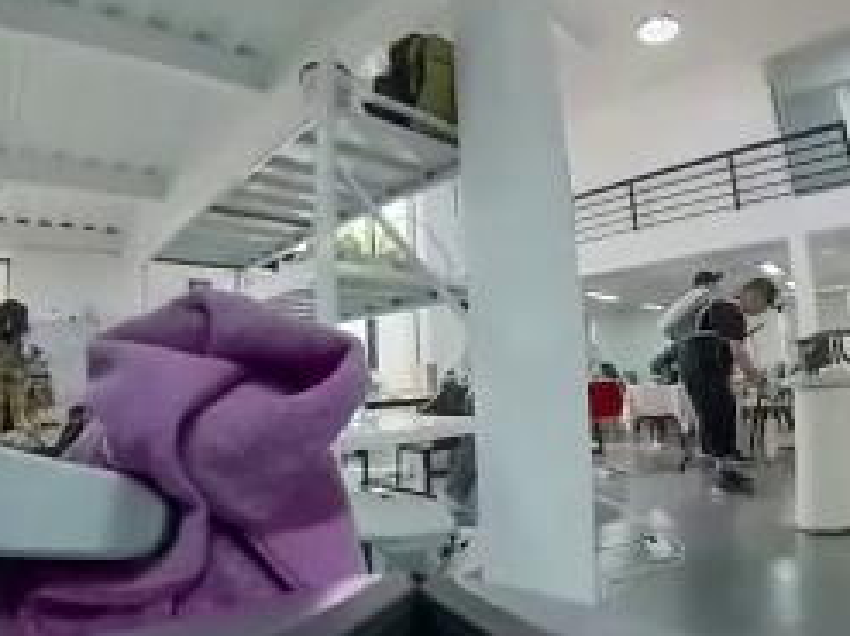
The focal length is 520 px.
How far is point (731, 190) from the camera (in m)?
6.319
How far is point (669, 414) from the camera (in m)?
5.019
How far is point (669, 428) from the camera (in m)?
5.260
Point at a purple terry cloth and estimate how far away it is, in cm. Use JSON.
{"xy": [266, 483], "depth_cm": 15.4}
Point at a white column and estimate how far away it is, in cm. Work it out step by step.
Position in the image: (517, 204)
Edges: (464, 237), (571, 231)
Span in pixels = sqrt((571 - 464)^2 + (237 - 231)^2) = 107 px
Actual span: about 29.5 cm
Distance = focal length * actual span / span in pixels = 520 * 29.5 / 107 = 143.4 cm
